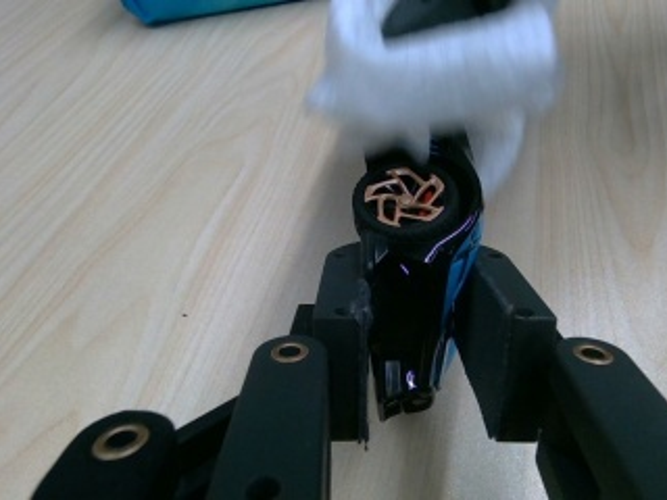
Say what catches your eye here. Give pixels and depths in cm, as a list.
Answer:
- wipe (440,63): 7.6 cm

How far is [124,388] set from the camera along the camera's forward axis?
146 mm

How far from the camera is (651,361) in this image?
0.416 feet

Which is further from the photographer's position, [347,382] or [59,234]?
[59,234]

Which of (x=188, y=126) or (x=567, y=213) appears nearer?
(x=567, y=213)

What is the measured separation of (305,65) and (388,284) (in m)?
0.198

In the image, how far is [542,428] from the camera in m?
0.073

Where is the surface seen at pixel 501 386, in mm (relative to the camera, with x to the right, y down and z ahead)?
(28, 23, 73)

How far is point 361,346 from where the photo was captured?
7.4cm

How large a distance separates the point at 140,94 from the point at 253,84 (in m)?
0.060

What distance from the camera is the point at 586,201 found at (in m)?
0.166

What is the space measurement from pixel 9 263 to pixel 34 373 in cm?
5.4

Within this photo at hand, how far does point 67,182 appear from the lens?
21.0 cm

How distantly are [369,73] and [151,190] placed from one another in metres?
0.148

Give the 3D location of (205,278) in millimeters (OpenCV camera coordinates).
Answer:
(-46, 10, 168)

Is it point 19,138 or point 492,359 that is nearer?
point 492,359

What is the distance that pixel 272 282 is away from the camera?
0.534ft

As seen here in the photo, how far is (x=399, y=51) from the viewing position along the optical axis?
3.03 inches
